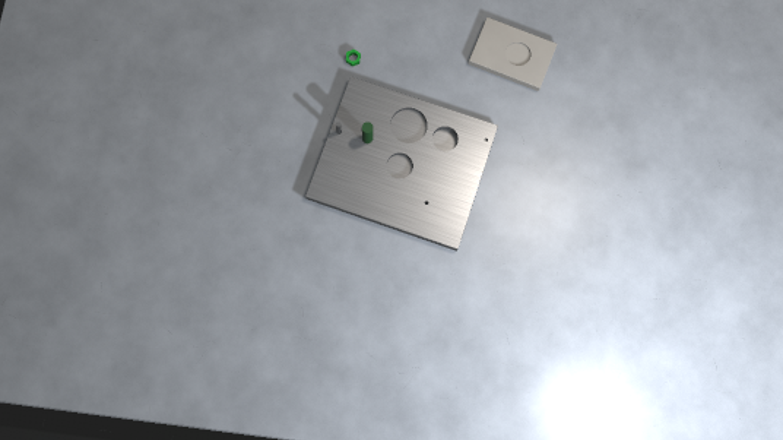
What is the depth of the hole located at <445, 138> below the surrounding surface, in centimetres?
Approximately 1.5 cm
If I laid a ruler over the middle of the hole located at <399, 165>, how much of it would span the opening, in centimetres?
Approximately 3.5 cm
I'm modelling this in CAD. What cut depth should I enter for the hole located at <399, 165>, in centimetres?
Approximately 1.0 cm
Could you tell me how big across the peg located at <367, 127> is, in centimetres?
Approximately 1.5 cm
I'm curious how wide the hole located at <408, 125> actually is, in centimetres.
Approximately 4.9 cm
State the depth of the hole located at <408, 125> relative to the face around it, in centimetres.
Approximately 0.9 cm
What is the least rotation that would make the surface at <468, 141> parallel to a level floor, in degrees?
Approximately 0 deg
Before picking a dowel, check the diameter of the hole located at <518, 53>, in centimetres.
Approximately 3.4 cm
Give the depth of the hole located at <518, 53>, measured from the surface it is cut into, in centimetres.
Approximately 0.4 cm
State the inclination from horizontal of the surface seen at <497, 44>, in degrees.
Approximately 1 deg
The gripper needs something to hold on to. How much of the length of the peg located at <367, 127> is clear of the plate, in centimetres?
Approximately 4.9 cm
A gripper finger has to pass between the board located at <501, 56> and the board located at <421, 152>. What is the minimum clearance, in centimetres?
Approximately 7.1 cm
